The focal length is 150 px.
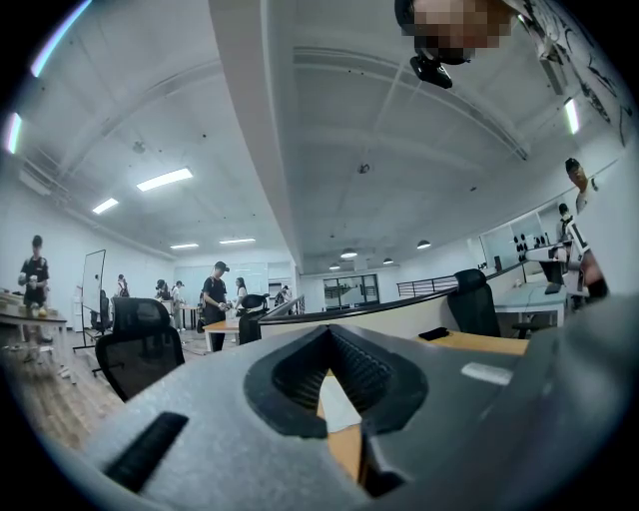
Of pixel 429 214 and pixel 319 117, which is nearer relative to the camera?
pixel 319 117

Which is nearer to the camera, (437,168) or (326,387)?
(326,387)

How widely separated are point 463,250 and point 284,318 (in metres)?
6.65

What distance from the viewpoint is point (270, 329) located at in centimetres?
80.6

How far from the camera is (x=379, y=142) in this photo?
2.31 metres

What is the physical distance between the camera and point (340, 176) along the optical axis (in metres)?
3.12

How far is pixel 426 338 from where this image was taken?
78.8 centimetres

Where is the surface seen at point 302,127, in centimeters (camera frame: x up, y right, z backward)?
(197.9, -35.6, -195.9)

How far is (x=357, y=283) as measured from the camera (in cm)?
721.1

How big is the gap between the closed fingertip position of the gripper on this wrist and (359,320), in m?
0.88

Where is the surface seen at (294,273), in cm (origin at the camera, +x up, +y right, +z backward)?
(-77.1, -110.9, -537.3)

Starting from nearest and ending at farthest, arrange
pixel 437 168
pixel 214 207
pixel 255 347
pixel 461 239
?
pixel 255 347, pixel 437 168, pixel 214 207, pixel 461 239

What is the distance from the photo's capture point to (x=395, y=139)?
2.24 m

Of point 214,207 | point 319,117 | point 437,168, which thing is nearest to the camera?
point 319,117

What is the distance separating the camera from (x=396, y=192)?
3721 mm

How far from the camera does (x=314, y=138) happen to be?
2179mm

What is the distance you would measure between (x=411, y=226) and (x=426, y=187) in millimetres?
2336

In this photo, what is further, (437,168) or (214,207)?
(214,207)

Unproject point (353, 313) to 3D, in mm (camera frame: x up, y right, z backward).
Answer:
(-383, 183, -897)

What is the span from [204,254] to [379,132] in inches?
259.59

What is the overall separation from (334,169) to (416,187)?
92.42 inches

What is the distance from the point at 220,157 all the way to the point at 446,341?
3.95 meters

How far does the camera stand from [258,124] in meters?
0.72

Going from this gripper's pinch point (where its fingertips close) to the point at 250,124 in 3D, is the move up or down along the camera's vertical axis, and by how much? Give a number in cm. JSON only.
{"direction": "up", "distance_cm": 84.9}

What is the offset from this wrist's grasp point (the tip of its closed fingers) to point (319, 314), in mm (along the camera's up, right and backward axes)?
(-344, -44, -811)

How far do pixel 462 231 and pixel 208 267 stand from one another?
31.874ft

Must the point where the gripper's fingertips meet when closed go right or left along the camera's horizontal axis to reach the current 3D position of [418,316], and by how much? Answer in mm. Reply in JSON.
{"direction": "right", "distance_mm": 661}
